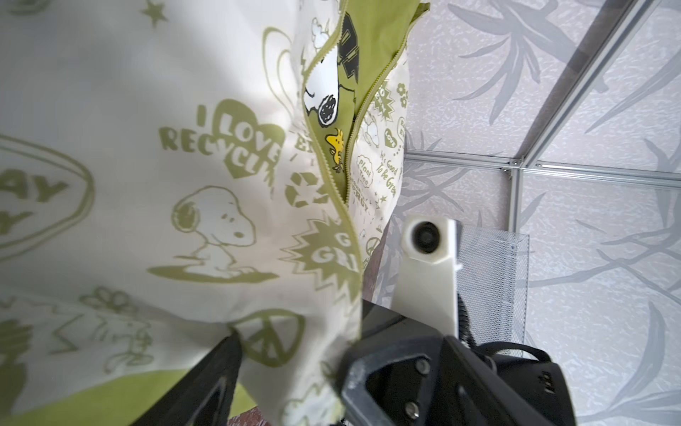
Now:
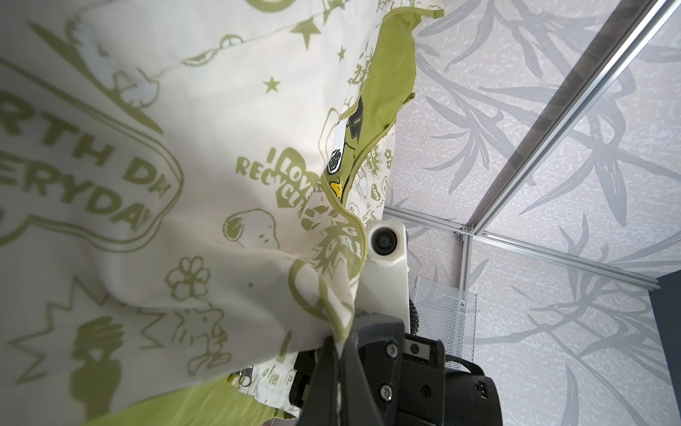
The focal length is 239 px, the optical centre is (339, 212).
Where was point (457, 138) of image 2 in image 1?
[494, 51]
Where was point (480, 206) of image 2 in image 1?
[531, 132]
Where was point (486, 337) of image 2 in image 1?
[544, 279]
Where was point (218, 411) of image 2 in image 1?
hidden
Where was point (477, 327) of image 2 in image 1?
[532, 269]
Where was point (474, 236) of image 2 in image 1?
[525, 170]
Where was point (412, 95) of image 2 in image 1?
[424, 6]
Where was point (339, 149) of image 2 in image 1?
[333, 94]
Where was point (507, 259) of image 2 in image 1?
[569, 189]
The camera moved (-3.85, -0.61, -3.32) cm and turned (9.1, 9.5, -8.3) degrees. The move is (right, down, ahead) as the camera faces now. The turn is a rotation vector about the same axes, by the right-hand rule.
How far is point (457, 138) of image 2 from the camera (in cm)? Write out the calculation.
Same point in image 1: (494, 51)
Lens distortion: small, but non-square pixels can throw off triangulation
Depth by eye ≈ 66.9 cm
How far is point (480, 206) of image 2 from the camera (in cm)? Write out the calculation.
Same point in image 1: (531, 132)
Lens distortion: small
With the camera's turn undone = (531, 132) rotated by (-9.1, -9.5, 8.3) degrees = (474, 200)
Shift in x = 474 - 480 = -6 px, too small to triangulate
Depth by eye ≈ 83.5 cm
